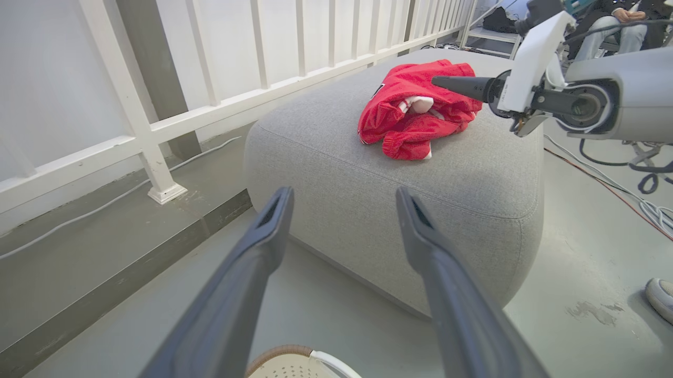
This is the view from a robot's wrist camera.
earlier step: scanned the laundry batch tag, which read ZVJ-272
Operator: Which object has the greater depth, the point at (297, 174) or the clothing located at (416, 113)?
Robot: the point at (297, 174)
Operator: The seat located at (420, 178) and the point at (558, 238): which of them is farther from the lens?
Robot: the point at (558, 238)
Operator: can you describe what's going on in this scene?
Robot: a robot arm is reaching toward a crumpled red cloth on top of a grey padded block. two dark gripper fingers stick up in the foreground, with the rim of a basket-like container between them at the bottom. there's a white railing on the left, and cables and part of a person on the right.
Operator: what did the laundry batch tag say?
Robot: ZVJ-272
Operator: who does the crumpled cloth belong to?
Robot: can't tell from the photo
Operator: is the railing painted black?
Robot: no, the railing is white.
